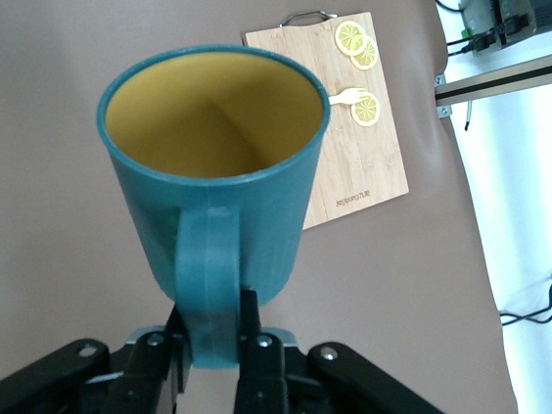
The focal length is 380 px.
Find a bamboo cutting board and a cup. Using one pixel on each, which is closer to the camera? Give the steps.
Bamboo cutting board: at (361, 174), depth ≈ 66.3 cm
Cup: at (211, 129), depth ≈ 17.7 cm
Comparison: 17.7 < 66.3
Closer to the camera: cup
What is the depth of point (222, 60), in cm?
15.7
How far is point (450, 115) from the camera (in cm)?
72.2
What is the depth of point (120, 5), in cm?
55.1
